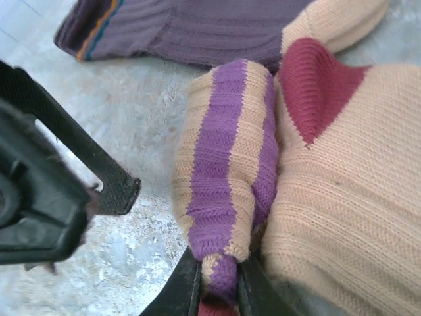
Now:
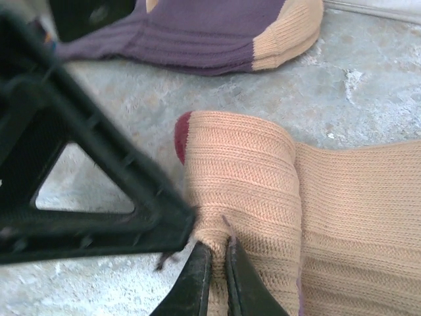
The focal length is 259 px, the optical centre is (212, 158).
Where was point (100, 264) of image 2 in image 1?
[138, 276]
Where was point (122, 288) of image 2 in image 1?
hidden
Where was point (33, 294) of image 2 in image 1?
[81, 299]
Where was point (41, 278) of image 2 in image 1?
[87, 283]
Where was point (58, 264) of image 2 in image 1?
[101, 270]
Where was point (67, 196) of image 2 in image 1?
hidden
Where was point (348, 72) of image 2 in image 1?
out of view
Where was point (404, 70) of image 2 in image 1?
out of view
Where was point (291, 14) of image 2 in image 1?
out of view
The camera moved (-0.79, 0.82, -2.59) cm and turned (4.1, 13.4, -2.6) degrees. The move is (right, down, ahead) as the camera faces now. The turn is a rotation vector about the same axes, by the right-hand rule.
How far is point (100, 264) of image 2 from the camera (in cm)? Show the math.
Same point in image 1: (138, 276)
Lens distortion: small
Without the rotation = (138, 276) rotated by (-4.1, -13.4, 2.6) degrees = (55, 308)
Shift in x = 55 - 100 = -45 px
Pixels from centre = 55 - 212 = -157 px
Depth = (focal length × move right - pixels from centre × move ahead) / shift = (259 × (-0.79) - (-157) × (-2.59)) / (-45) = (-204.61 - 406.63) / (-45) = -611.24 / (-45) = 13.6 cm
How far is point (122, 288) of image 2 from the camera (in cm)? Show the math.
Same point in image 1: hidden, so can't triangulate
Estimated depth ≈ 12.9 cm
